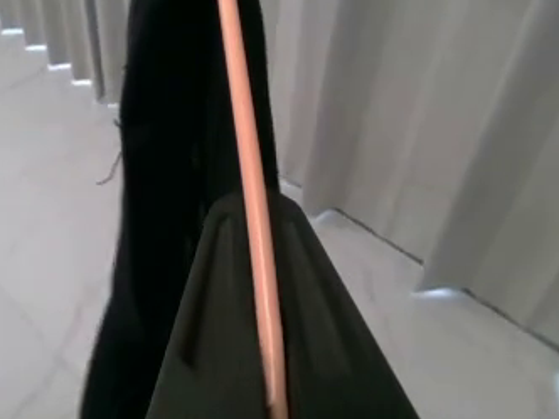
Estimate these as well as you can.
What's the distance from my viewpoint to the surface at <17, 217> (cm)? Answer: 151.5 cm
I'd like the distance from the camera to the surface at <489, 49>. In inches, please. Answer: 48.0 in
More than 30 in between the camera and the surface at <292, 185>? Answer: yes
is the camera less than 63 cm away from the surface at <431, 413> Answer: no
